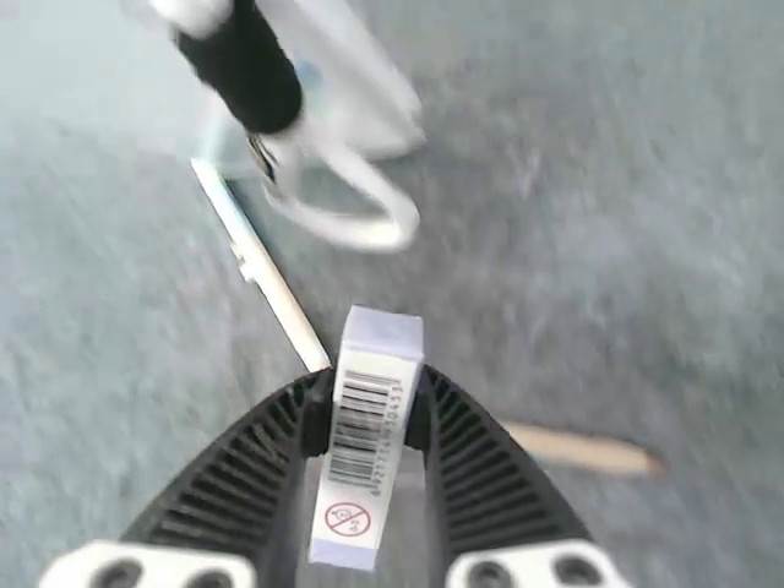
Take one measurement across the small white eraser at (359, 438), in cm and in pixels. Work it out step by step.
Real size ≈ 1.6 cm
Opposite edges: (330, 433), (402, 446)
Size in pixels = sqrt((402 - 330)^2 + (446 - 433)^2) = 73 px
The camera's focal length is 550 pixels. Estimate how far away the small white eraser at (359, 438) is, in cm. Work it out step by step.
Depth = focal length * real size / size in pixels = 550 * 1.6 / 73 = 12.1 cm
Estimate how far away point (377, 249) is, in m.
0.277
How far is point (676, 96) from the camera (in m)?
0.263
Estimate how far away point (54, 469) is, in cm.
29.8
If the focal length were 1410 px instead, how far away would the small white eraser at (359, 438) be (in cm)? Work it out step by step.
Depth = focal length * real size / size in pixels = 1410 * 1.6 / 73 = 30.9 cm
